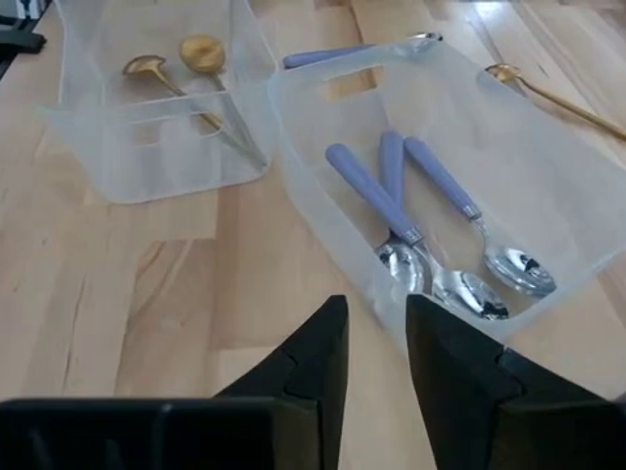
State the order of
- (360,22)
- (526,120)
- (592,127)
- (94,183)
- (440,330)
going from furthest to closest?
1. (360,22)
2. (592,127)
3. (526,120)
4. (94,183)
5. (440,330)

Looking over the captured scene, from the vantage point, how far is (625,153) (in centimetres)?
35.9

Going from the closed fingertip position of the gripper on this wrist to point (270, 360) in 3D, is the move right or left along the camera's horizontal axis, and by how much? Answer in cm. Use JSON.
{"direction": "left", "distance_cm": 2.6}

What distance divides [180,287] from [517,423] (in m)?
0.240

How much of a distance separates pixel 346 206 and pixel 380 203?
0.033m

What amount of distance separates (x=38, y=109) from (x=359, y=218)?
29.3 cm

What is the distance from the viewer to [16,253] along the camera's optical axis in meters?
0.283

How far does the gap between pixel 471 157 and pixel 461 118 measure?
54 mm

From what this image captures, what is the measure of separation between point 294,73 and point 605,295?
25.8 centimetres

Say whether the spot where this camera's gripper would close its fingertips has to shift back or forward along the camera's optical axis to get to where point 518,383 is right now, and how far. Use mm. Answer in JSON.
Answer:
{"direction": "back", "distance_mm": 48}

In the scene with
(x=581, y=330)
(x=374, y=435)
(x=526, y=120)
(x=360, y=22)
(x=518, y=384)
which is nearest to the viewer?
(x=518, y=384)

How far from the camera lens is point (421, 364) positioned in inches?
3.61

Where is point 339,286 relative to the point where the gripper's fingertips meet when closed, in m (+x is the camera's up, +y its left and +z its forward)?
(-0.014, 0.001, 0.162)

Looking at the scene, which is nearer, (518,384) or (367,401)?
(518,384)

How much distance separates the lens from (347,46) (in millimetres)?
460

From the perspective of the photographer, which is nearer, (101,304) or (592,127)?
(101,304)

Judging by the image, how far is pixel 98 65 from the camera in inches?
16.56

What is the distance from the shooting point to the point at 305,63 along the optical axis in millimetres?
432

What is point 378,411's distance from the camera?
0.725ft

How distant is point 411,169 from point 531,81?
0.208 metres

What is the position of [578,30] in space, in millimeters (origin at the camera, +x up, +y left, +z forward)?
(258, -336, 505)

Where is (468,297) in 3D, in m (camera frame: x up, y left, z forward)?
(-0.037, -0.093, 0.243)

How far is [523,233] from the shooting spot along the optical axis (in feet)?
0.983

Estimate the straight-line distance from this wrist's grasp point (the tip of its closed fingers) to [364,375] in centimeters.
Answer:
13.9

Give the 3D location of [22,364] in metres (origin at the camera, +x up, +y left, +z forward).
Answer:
(-0.070, 0.156, 0.237)

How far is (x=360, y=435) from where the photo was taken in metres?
0.214
